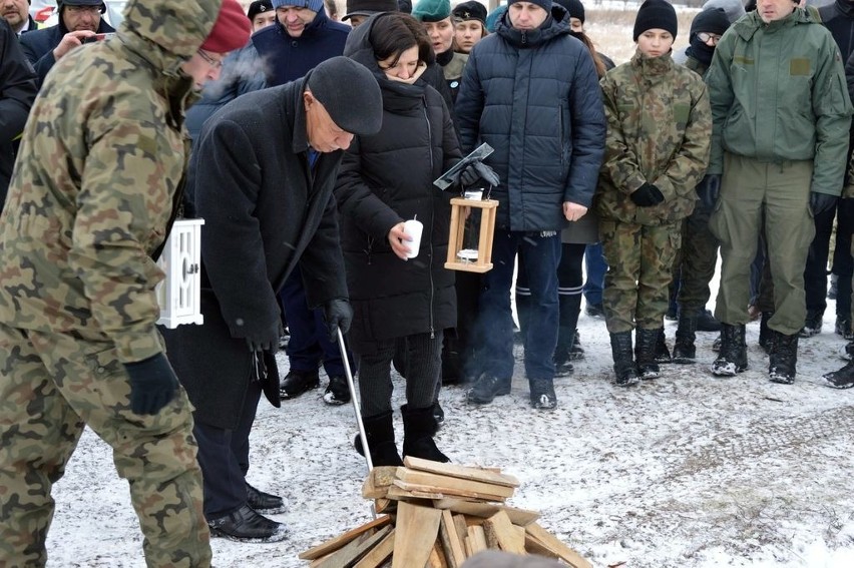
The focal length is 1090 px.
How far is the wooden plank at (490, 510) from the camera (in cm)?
409.8
